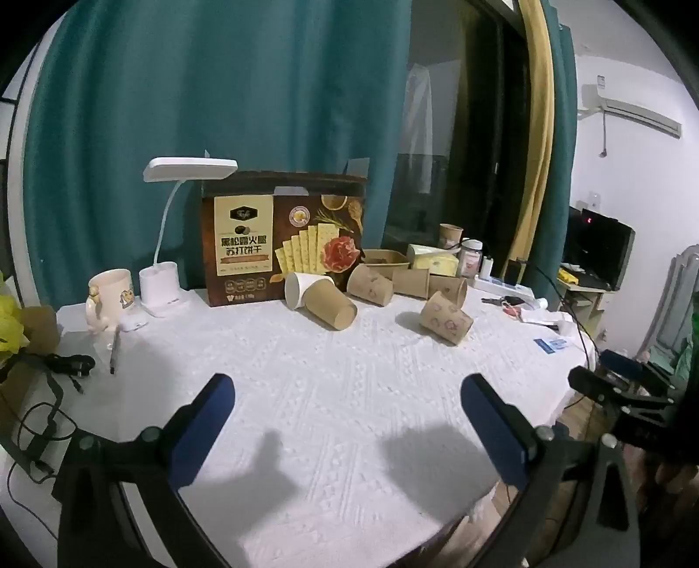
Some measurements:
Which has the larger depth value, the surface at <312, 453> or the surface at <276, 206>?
surface at <276, 206>

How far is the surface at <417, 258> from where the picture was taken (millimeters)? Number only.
661

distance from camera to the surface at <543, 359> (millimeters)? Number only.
414

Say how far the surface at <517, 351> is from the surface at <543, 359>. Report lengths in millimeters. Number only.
63

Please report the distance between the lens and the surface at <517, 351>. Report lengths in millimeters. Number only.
439

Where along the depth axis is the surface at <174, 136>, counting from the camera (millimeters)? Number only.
389

